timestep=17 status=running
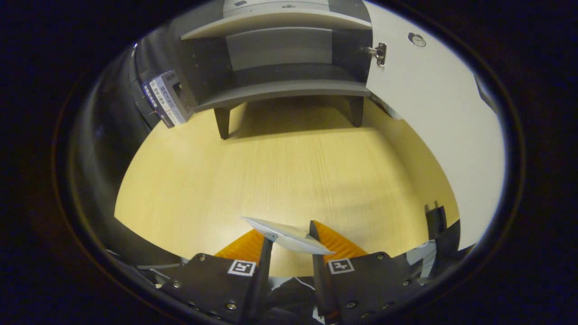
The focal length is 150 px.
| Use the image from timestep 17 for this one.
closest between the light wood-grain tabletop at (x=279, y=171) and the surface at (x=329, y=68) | the light wood-grain tabletop at (x=279, y=171) |
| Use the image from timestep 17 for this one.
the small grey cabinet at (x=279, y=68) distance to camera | 35 cm |
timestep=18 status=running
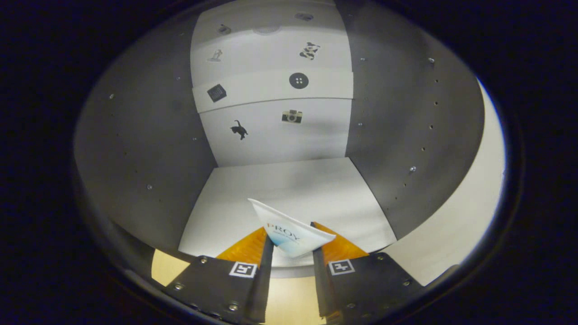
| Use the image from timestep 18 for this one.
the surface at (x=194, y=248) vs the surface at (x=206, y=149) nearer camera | the surface at (x=194, y=248) |
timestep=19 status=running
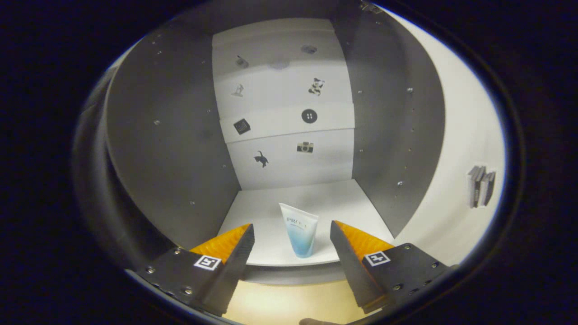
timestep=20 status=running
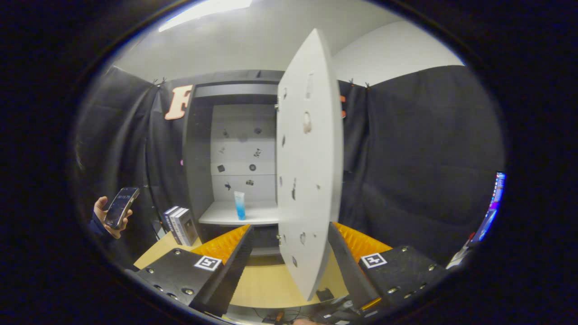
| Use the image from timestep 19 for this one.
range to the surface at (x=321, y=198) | 35 cm |
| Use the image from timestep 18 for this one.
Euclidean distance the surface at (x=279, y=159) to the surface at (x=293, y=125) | 10 cm |
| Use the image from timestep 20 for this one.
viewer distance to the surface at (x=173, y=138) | 74 cm |
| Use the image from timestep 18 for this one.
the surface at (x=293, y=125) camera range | 32 cm |
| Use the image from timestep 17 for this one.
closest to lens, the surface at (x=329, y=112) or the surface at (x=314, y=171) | the surface at (x=314, y=171) |
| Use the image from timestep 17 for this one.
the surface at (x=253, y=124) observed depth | 36 cm |
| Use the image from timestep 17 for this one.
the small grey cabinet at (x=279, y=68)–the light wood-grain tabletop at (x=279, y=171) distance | 36 cm |
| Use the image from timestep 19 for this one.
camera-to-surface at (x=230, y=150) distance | 39 cm |
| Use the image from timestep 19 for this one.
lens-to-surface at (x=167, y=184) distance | 16 cm |
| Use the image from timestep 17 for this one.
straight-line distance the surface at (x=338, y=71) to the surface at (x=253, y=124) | 29 cm |
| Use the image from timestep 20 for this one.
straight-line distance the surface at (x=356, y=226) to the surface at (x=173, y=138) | 161 cm |
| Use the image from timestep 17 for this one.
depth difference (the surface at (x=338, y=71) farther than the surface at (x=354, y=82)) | 6 cm |
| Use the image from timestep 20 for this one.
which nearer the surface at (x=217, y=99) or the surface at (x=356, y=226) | the surface at (x=217, y=99) |
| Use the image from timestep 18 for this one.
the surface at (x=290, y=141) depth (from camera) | 34 cm |
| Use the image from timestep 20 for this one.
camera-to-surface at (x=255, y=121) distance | 78 cm |
